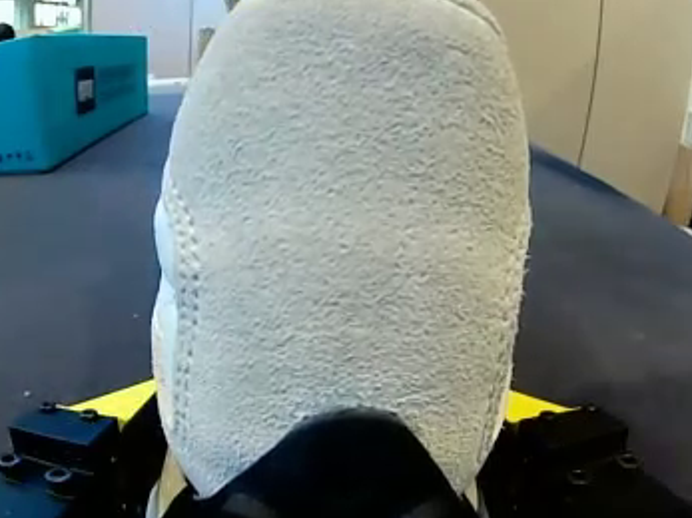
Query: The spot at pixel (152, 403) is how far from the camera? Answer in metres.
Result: About 0.09m.
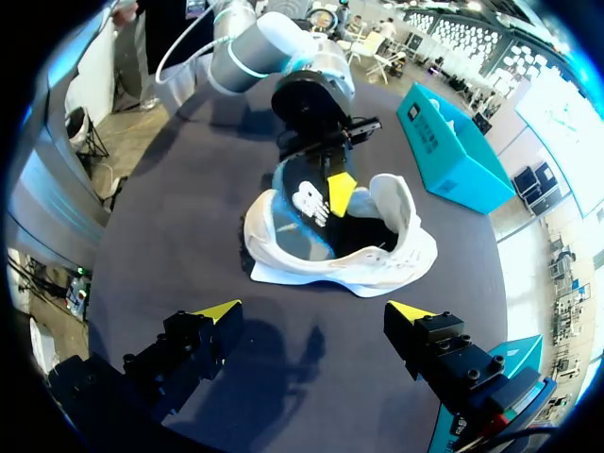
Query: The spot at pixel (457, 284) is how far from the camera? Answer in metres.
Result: About 0.33m.
